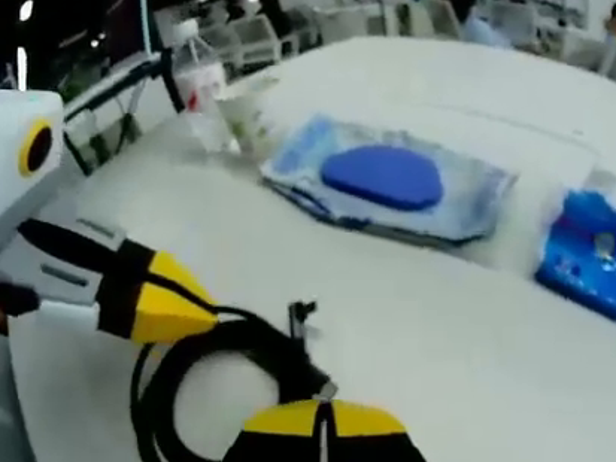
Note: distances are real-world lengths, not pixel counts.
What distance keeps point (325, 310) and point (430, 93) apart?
0.386 meters

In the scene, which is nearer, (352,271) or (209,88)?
(352,271)

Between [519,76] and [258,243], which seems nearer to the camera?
[258,243]

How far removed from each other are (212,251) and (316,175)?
0.114m

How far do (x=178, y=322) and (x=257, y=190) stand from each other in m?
0.175

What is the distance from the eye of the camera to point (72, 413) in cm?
15.2

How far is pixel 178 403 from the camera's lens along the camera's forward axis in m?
0.153

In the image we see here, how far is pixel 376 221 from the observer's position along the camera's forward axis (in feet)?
0.719

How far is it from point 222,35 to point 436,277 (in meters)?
3.777

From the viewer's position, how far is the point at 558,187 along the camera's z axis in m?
0.217

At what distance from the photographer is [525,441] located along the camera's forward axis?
3.80 inches

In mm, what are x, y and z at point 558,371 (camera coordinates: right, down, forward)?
(133, 71, 116)

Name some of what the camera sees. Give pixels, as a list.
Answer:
- cable (176, 397)

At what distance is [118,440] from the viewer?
13.7cm

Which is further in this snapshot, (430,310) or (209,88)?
(209,88)

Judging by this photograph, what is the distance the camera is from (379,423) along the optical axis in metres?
0.083

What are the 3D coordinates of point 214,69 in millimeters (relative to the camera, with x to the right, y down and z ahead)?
(-112, -195, 331)

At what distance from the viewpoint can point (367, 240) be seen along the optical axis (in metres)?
0.217
